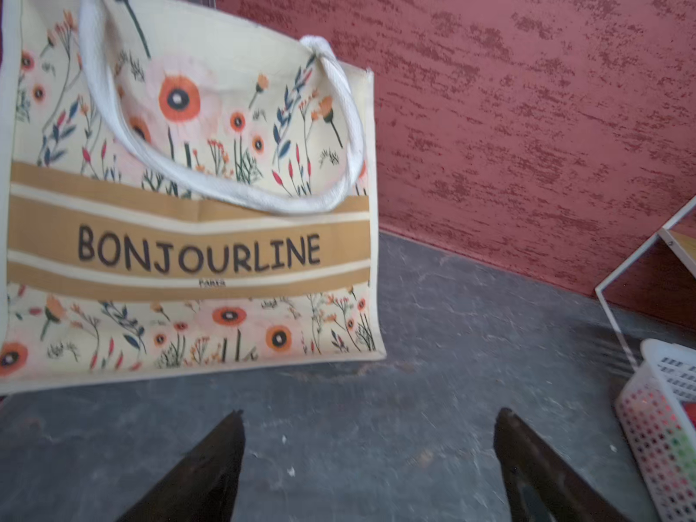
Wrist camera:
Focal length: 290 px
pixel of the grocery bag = (x=181, y=252)
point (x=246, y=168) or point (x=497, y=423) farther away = point (x=246, y=168)
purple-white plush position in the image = Not visible
